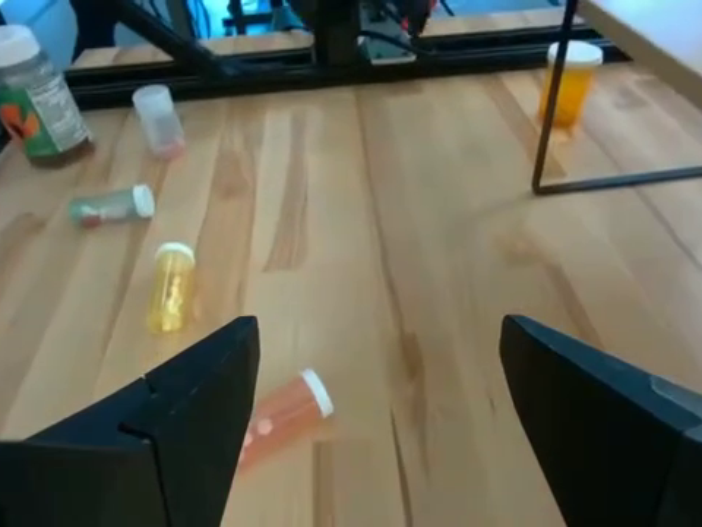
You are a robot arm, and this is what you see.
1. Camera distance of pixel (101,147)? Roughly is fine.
About 47 cm.
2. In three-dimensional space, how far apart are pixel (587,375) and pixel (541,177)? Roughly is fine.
About 35 cm.
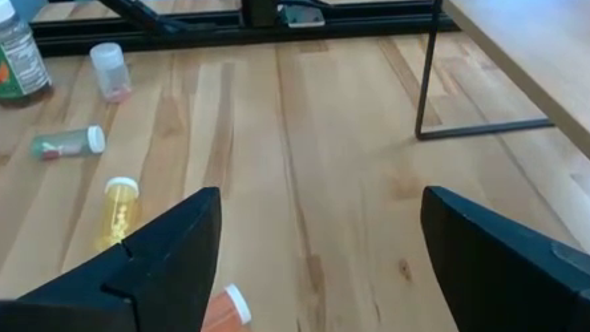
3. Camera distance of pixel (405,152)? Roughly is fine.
About 42 cm.
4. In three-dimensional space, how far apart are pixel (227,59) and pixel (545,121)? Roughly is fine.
About 38 cm.
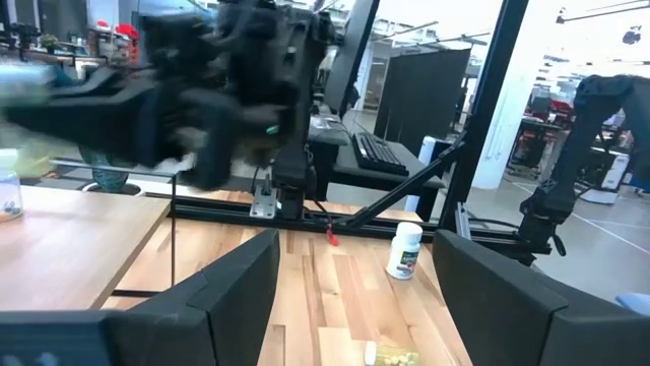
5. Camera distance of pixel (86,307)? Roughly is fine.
About 23 cm.
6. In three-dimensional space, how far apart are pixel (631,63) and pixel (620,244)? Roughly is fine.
About 236 cm.
